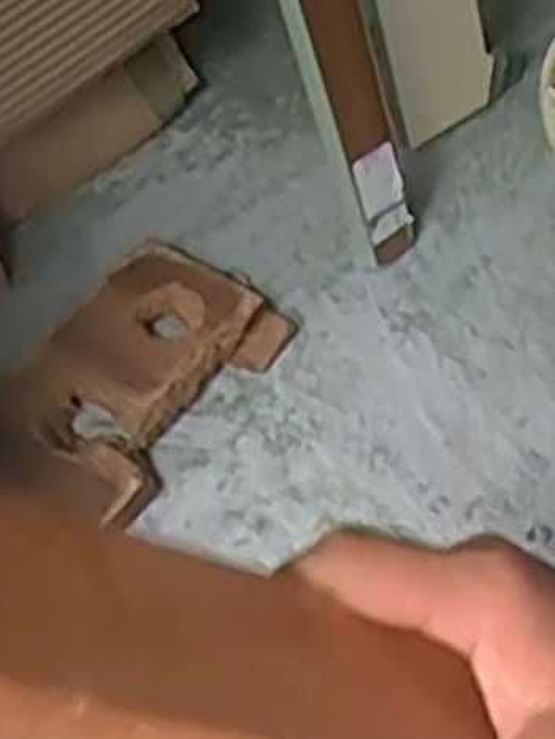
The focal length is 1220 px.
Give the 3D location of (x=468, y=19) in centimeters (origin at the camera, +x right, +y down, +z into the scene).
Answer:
(14.4, -26.1, 91.4)

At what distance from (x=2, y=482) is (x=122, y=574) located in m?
0.501

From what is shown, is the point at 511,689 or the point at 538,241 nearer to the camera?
the point at 511,689

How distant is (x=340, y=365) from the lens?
821 millimetres

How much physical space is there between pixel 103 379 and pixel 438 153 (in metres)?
0.318

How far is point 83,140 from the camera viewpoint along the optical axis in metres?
0.926

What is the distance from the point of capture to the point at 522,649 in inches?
11.44

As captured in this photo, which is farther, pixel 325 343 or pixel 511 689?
pixel 325 343

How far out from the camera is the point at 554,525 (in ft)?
2.400

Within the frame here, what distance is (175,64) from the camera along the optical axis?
96.6 centimetres

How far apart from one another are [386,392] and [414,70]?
260mm

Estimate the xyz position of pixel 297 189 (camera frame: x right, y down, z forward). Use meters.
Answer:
(0.016, -0.134, 0.924)

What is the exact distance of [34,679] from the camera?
22.6 cm

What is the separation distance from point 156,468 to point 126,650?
53.0 centimetres

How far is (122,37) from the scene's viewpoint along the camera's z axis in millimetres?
901

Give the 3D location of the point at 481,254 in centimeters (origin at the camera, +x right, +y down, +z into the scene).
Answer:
(14.6, -8.2, 86.6)

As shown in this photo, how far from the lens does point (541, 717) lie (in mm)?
285

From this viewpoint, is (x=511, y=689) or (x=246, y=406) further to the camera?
(x=246, y=406)

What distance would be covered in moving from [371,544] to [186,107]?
0.721 meters

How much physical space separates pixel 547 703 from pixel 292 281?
0.599 meters

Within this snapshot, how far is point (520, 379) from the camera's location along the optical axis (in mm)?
800
